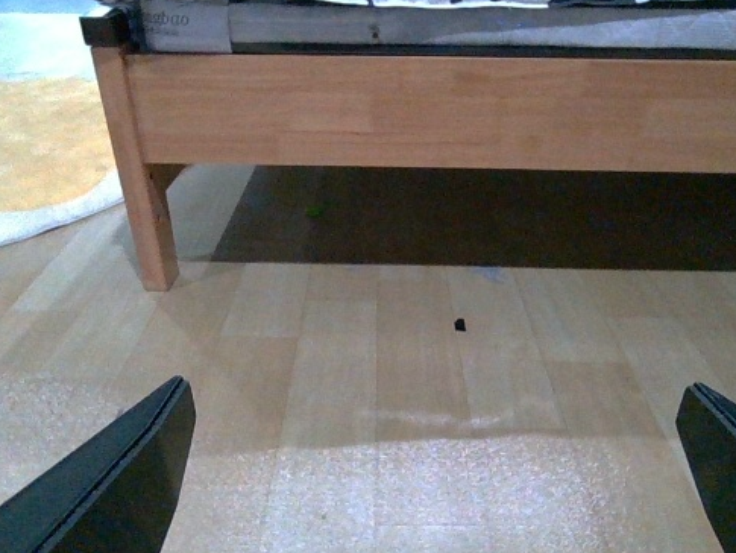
### Is the camera closer to the spot at (x=358, y=312) than to the spot at (x=498, y=101)?
(a) Yes
(b) No
(b)

### Check which of the spot at (x=216, y=412) and the spot at (x=410, y=301) is farther from the camera.
(a) the spot at (x=410, y=301)
(b) the spot at (x=216, y=412)
(a)

### Quick one: depth of the wooden floor located at (x=395, y=347)?
(a) 930 mm
(b) 1699 mm
(a)

### Does the spot at (x=569, y=410) fall at a range of less than 600 mm from the camera?
(a) No
(b) Yes
(a)

